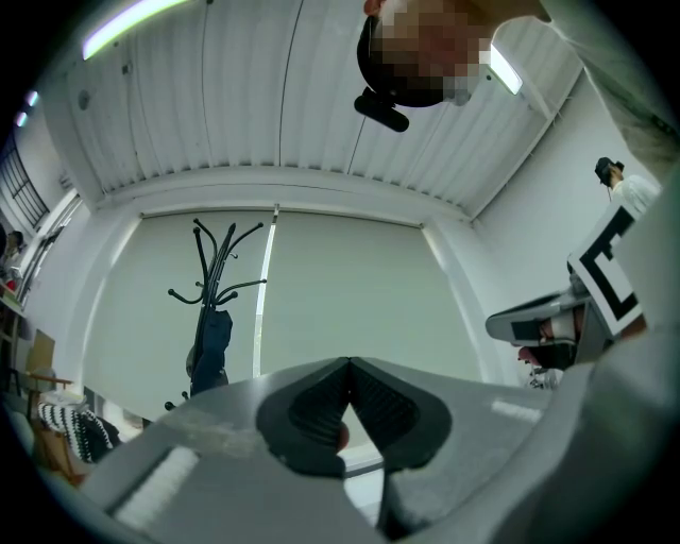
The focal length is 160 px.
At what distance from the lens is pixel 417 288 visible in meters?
1.339

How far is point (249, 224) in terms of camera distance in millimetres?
1304

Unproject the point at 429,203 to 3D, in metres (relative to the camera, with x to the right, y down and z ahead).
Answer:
(1.077, -0.915, 1.753)

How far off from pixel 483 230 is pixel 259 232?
9.391 ft

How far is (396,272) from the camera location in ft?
4.533

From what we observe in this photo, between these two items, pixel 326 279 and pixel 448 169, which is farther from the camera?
pixel 448 169

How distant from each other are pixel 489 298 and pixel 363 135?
197.4 cm

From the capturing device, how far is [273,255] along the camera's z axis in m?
1.192

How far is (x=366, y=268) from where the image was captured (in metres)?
1.326

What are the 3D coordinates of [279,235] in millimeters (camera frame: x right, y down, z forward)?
(-549, -360, 1313)

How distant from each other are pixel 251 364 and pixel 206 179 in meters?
1.748

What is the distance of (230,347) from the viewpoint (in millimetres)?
789

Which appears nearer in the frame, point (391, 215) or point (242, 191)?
point (242, 191)

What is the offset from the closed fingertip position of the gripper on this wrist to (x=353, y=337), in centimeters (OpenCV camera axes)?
(5.7, 34.1, 89.0)

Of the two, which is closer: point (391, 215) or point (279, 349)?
point (279, 349)

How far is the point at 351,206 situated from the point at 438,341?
1.503m

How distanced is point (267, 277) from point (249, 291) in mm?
159

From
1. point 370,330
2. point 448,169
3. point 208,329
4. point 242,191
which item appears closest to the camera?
point 208,329

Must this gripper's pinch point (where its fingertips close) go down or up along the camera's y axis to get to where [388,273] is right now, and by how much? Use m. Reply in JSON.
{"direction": "up", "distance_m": 0.080}

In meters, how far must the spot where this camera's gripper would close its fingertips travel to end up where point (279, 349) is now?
0.925

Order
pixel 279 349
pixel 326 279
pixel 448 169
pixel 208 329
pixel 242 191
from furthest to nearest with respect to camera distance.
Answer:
1. pixel 448 169
2. pixel 242 191
3. pixel 326 279
4. pixel 279 349
5. pixel 208 329

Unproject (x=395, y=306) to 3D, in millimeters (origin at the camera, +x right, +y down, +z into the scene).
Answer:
(406, 231, 1193)

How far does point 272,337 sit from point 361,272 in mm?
812

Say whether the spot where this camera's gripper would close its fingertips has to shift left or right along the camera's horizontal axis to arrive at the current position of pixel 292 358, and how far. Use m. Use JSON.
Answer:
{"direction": "left", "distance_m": 0.303}

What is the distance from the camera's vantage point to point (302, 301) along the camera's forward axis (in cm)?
105.5

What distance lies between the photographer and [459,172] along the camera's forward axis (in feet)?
5.001

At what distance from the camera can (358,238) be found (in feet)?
4.923
